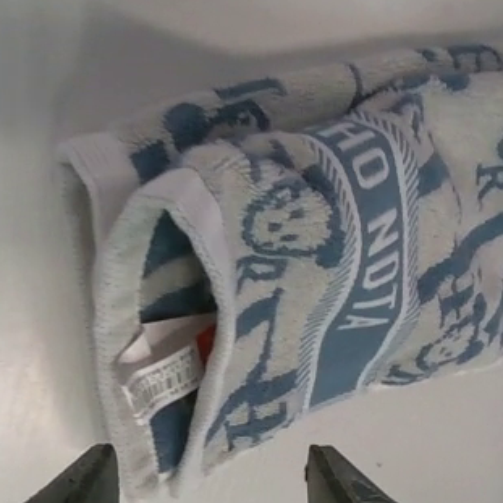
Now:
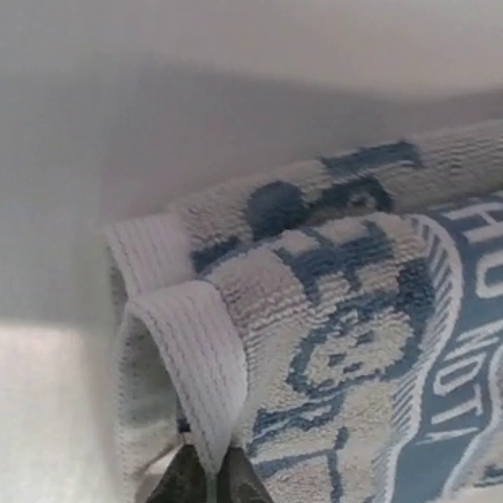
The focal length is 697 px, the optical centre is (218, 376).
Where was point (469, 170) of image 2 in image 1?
[319, 100]
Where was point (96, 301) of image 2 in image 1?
[50, 212]
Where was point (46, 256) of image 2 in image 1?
[9, 169]
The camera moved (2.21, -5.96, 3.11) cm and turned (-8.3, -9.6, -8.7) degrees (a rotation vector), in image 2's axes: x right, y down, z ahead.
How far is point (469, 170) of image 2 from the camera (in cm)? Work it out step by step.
In image 1: (319, 100)
Lens distortion: small
Without the rotation = (319, 100) rotated by (8.3, 9.6, 8.7) degrees = (509, -10)
Parallax in y = -10 - 170 = -180 px
Pixels from centre = -10 - 376 = -386 px
Depth = (focal length × move down - pixels from centre × move ahead) / parallax = (697 × (-5.96) - (-386) × 3.11) / (-180) = (-4154.12 - (-1200.46)) / (-180) = -2953.66 / (-180) = 16.4 cm
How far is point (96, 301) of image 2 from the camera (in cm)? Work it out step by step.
In image 1: (50, 212)
Lens distortion: small
Without the rotation = (50, 212) rotated by (8.3, 9.6, 8.7) degrees = (199, 91)
Parallax in y = 91 - 301 = -210 px
Pixels from centre = 91 - 376 = -285 px
Depth = (focal length × move down - pixels from centre × move ahead) / parallax = (697 × (-5.96) - (-285) × 3.11) / (-210) = (-4154.12 - (-886.35)) / (-210) = -3267.77 / (-210) = 15.6 cm
